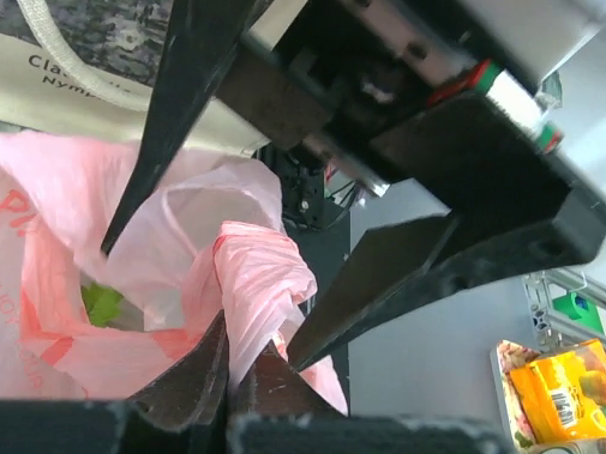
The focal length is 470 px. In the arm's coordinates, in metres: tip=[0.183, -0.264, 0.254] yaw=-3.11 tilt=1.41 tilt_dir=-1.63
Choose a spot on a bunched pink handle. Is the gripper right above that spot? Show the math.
Bunched pink handle: pixel (253, 279)
Spot straight below the gripper: (243, 324)
Error right in the image: about -0.016 m (as if seen from straight overhead; perspective puts the point's pixel right of the landing spot)
Error up in the image: about -0.004 m
Image right, in the arm's axes = (cos(yaw), sin(yaw)) = (cos(-3.11), sin(-3.11)) = (-1.000, -0.032)
Image up, in the arm's axes = (-sin(yaw), cos(yaw)) = (0.032, -1.000)
Move = error right * image right + error up * image up = -0.016 * (-1.000, -0.032) + (-0.004) * (0.032, -1.000) = (0.016, 0.005) m
Goal = tip + move = (0.183, -0.264) + (0.016, 0.005) = (0.199, -0.259) m
Length of the move = sqrt(0.016^2 + 0.005^2) = 0.017 m
Lined up (within 0.02 m)? 0.017 < 0.02, so yes
